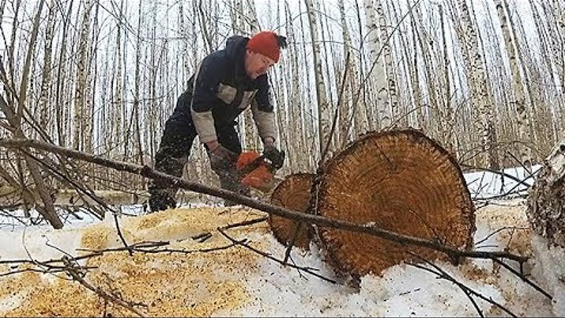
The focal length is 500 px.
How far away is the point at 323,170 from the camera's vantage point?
6.07ft

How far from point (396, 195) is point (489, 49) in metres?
18.6

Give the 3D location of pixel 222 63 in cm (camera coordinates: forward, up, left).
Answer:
(315, 60, 38)

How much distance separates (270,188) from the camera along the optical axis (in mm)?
3016

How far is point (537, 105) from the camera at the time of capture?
14.3m

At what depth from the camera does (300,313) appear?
1.45m

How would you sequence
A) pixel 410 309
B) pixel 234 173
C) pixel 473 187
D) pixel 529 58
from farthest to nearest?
1. pixel 529 58
2. pixel 473 187
3. pixel 234 173
4. pixel 410 309

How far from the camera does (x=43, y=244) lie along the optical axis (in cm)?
220

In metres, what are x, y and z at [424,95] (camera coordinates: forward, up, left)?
(17.98, 2.28, -5.10)

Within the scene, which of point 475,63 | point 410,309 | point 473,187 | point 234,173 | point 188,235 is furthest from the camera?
point 475,63

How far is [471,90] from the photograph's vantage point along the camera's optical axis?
35.6 feet

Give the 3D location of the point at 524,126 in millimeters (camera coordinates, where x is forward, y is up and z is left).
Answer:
(7465, 478, -3600)

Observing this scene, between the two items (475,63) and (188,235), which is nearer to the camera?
(188,235)

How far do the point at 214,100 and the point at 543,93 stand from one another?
15.8 m

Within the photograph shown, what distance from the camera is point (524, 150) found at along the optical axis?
700cm

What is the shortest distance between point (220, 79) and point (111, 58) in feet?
42.7

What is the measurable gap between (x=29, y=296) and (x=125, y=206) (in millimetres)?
3356

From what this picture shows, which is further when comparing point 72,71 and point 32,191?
point 72,71

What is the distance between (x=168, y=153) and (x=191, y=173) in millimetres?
4036

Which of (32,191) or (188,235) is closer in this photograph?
(188,235)

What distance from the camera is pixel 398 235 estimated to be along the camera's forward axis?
150 centimetres

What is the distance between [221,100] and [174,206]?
3.04 ft

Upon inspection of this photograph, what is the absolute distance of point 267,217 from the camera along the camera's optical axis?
2309 millimetres
